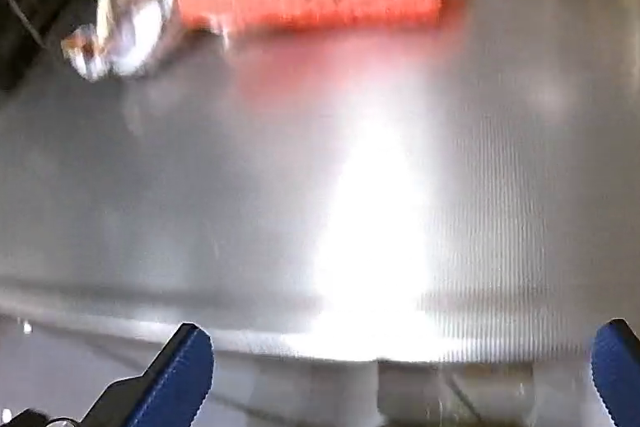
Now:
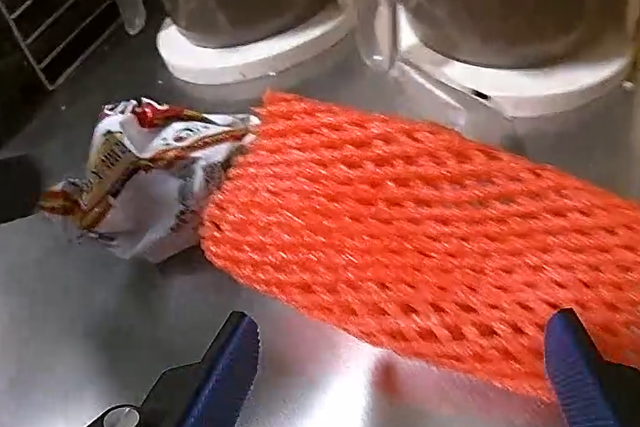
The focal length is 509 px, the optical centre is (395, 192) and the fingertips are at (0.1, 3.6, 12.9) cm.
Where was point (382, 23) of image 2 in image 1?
out of view
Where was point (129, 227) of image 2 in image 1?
[131, 45]
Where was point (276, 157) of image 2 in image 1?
out of view
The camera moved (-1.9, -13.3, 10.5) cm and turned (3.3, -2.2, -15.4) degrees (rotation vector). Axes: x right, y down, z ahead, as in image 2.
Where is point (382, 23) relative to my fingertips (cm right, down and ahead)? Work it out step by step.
Match in image 1: out of view, so can't triangulate
Depth ≈ 27.2 cm
Right of the camera ≈ -0.7 cm
Down from the camera ≈ -9.4 cm
Offset = (right, down, depth) - fingertips = (-0.7, -9.4, 27.2) - (0.1, 3.6, 12.9) = (-0.8, -13.0, 14.3) cm
Between the fingers? no
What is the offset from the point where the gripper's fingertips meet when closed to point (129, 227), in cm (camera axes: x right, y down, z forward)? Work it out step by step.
Match in image 1: (131, 45)
Lens distortion: too large to triangulate
Depth ≈ 19.6 cm
Right of the camera ≈ -11.4 cm
Down from the camera ≈ 1.5 cm
Offset = (right, down, depth) - fingertips = (-11.4, 1.5, 19.6) - (0.1, 3.6, 12.9) = (-11.5, -2.1, 6.7) cm
Between the fingers? no
